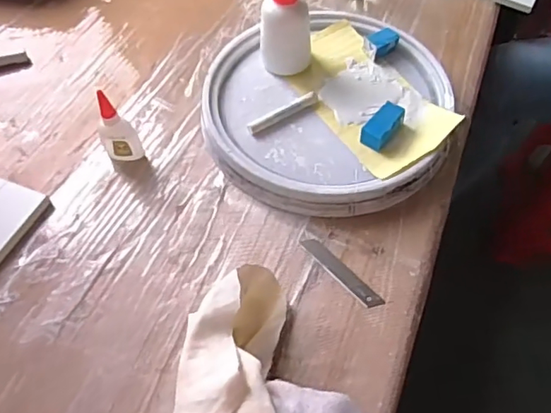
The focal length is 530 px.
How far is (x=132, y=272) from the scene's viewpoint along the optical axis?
55.5 centimetres

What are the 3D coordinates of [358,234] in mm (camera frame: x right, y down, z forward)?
(89, 28, 562)

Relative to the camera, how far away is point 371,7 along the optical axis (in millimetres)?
777

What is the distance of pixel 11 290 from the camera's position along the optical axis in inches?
21.54

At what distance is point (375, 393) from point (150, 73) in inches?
18.54

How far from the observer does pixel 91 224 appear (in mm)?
584

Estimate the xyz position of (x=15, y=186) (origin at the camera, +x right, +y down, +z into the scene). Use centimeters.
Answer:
(-26.9, -2.5, 59.8)

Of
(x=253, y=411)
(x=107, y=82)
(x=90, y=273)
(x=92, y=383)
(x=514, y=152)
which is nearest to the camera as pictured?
(x=253, y=411)

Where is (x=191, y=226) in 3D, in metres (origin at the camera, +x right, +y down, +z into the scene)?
(-0.084, 0.018, 0.578)

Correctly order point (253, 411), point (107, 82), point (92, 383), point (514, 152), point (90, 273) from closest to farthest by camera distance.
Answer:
point (253, 411)
point (92, 383)
point (90, 273)
point (107, 82)
point (514, 152)

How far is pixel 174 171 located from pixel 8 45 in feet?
1.045

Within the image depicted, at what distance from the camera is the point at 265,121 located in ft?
1.993

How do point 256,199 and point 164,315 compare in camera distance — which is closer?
point 164,315

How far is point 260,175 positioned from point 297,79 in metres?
0.159

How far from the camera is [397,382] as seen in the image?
0.486 meters

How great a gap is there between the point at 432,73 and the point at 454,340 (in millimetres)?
876

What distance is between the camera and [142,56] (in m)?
0.717

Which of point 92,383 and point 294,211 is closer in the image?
point 92,383

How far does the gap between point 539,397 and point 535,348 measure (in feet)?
0.351

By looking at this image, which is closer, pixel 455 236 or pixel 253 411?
pixel 253 411

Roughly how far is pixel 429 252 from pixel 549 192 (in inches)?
34.49

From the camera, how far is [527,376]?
1257mm

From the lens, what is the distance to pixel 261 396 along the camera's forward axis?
39.4cm
